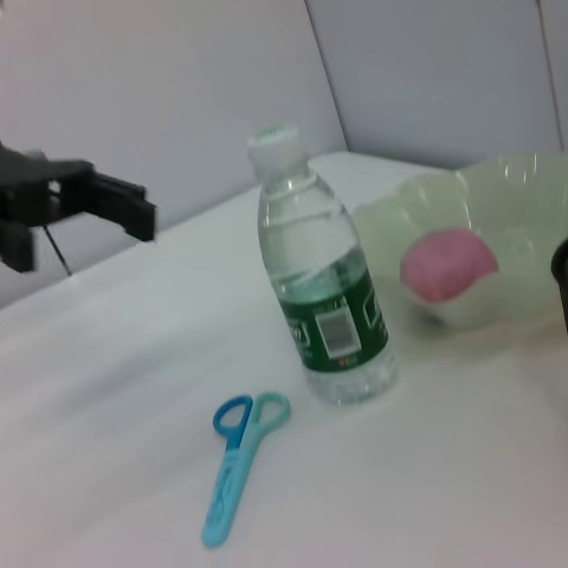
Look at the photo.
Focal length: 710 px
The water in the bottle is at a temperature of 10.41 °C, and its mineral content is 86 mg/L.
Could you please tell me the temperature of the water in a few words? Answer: 10.41 °C
will need to grip the bottle at (323, 297), how wide is it Answer: I'd estimate 5.7cm.
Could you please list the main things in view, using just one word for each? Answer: Bottle, scissors, bowl, table, wall, gripper
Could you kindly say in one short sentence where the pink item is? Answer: The pink item is in the pale green bowl.
Give an estimate of the overall length of the bottle at (323, 297). Answer: Roughly 17.6cm.
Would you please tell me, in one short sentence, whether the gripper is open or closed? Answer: The gripper is open.
